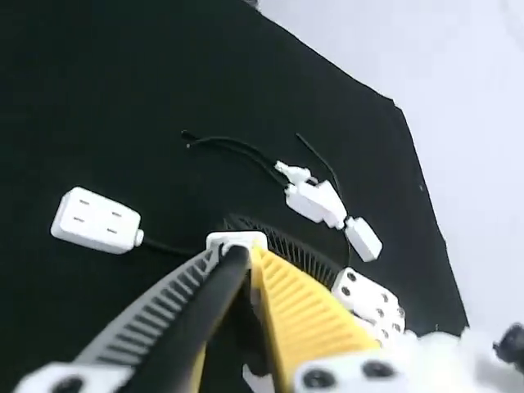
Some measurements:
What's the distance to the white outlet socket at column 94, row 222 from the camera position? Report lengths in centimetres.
24.3
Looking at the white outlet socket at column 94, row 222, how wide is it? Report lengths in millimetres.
35
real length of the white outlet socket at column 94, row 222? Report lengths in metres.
0.057
